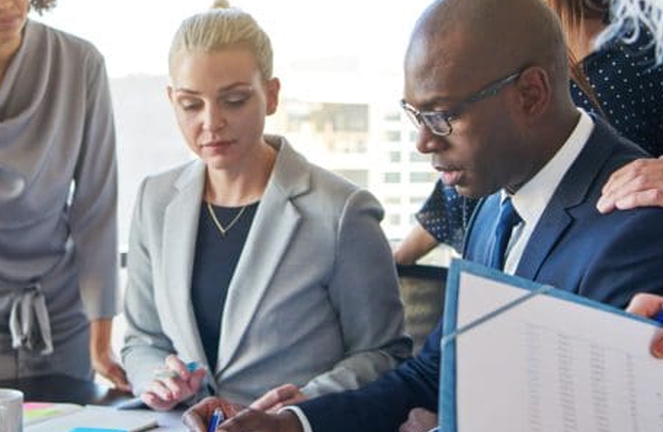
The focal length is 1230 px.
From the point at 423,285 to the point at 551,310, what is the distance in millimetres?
1330

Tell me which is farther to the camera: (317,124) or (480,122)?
(317,124)

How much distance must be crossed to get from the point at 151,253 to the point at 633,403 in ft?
5.04

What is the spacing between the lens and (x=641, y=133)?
2395 mm

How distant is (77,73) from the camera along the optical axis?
9.21 ft

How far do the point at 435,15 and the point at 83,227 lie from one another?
3.87 feet

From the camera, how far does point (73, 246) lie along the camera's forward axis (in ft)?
9.24

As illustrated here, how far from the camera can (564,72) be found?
1944mm

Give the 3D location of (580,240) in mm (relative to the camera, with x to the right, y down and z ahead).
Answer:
(365, 36, 1856)

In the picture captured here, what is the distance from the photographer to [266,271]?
2415 millimetres

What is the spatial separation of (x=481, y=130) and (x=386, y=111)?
278 cm

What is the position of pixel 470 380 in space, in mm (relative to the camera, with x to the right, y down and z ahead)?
(123, 146, 1119)

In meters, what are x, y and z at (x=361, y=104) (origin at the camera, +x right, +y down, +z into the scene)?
(0.11, -0.42, 4.60)

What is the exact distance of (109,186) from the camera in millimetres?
2796

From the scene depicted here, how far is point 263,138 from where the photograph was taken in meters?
2.63

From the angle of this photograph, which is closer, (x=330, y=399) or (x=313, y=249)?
(x=330, y=399)

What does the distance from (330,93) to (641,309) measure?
315 cm

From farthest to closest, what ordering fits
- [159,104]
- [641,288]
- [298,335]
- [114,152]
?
[159,104]
[114,152]
[298,335]
[641,288]

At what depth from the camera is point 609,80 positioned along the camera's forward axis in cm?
240

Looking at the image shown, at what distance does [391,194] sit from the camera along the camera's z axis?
4.71 m

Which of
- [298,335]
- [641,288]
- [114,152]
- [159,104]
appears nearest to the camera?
[641,288]

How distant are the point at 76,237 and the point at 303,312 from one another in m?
0.66

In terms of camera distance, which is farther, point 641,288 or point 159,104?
point 159,104
